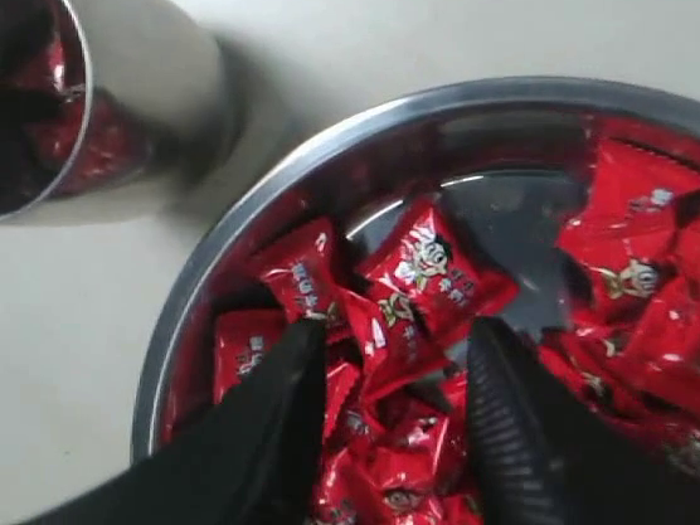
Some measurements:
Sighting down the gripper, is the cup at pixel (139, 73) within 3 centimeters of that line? No
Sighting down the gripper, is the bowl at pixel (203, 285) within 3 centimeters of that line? No
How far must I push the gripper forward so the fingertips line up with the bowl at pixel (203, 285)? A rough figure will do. 6 centimeters
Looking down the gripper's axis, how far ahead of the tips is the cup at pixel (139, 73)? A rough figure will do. 6 centimeters
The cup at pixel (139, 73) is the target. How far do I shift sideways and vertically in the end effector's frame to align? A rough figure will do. Left: 6 centimeters, up: 5 centimeters
